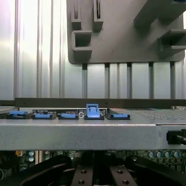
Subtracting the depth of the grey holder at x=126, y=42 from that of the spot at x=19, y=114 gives -16 cm.
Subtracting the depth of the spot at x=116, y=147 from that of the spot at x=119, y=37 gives 18 cm.
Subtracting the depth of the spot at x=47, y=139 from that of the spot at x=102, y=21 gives 15 cm.
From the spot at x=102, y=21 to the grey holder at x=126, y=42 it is 6 cm.
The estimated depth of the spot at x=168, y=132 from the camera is 10 cm.
